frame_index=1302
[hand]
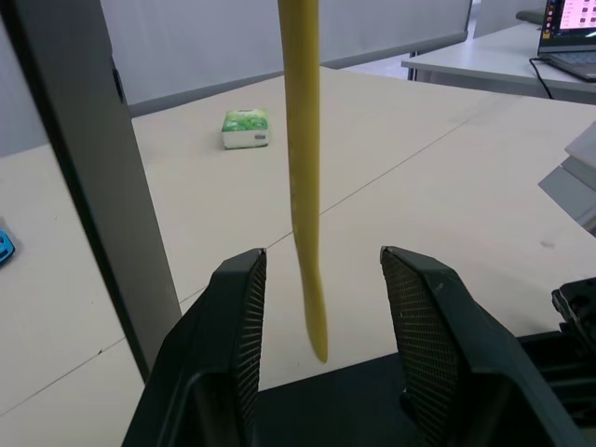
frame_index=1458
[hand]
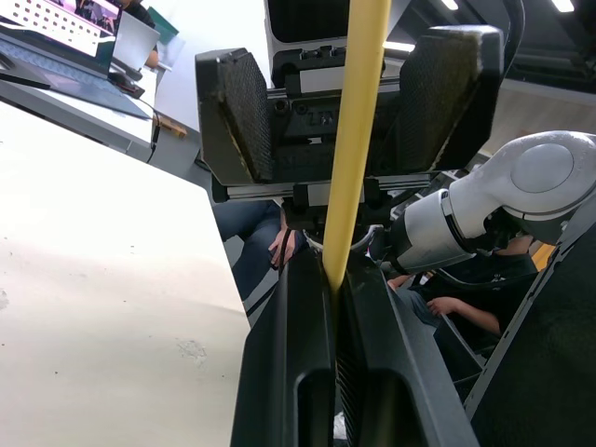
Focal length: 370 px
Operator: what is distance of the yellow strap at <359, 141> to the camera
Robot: 0.06 m
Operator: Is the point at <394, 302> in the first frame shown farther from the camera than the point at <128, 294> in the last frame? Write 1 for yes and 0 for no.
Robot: 0
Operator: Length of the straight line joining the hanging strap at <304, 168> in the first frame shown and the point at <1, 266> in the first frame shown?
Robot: 0.31 m
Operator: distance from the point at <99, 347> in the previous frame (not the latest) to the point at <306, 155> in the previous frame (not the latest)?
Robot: 0.20 m
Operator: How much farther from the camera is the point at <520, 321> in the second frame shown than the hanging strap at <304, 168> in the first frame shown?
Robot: 0.14 m
